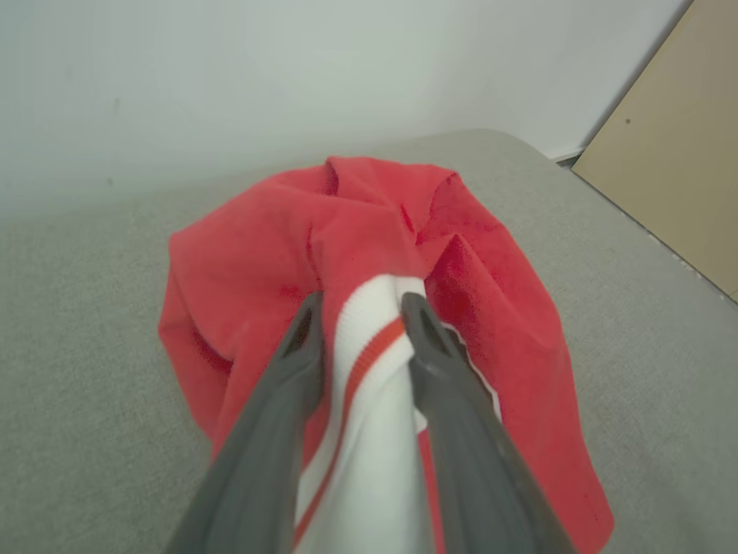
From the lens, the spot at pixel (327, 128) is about 58 centimeters away.
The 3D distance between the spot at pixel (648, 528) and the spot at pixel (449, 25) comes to 67 centimeters.
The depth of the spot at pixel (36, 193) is 38 centimeters.
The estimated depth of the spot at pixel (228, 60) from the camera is 42 centimeters.
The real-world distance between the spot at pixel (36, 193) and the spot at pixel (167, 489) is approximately 39 centimeters.
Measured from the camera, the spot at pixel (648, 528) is 25 centimeters away.
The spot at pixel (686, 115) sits 88 centimeters from the camera.
